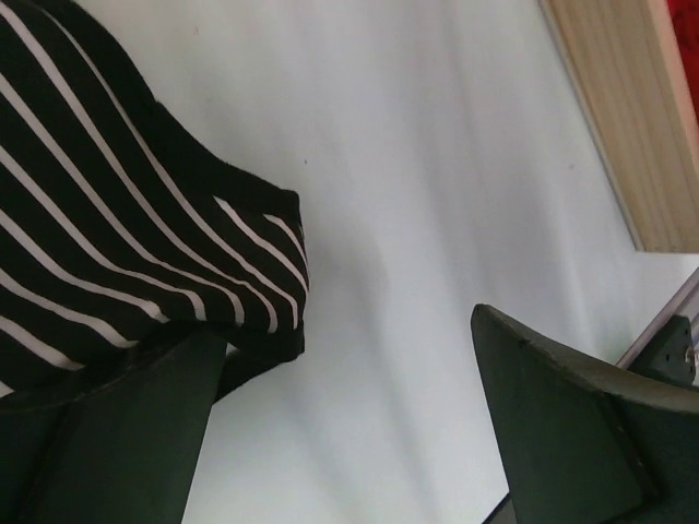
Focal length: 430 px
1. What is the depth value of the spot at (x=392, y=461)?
21.2 cm
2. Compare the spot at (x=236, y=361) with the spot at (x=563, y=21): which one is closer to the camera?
The spot at (x=236, y=361)
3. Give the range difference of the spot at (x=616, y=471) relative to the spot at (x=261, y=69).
-9.2 cm
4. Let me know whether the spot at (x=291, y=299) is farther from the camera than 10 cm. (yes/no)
Yes
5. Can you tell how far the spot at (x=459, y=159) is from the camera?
22.0 cm
